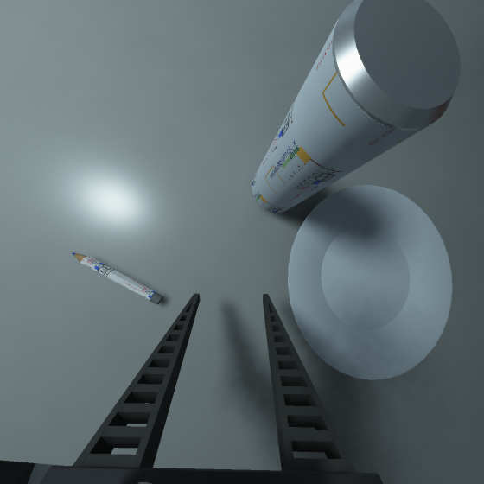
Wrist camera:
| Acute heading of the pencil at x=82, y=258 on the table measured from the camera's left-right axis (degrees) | 31 |
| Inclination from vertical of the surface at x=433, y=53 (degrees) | 90 |
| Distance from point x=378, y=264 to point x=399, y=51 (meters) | 0.20 |
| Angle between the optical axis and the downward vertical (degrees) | 11 |
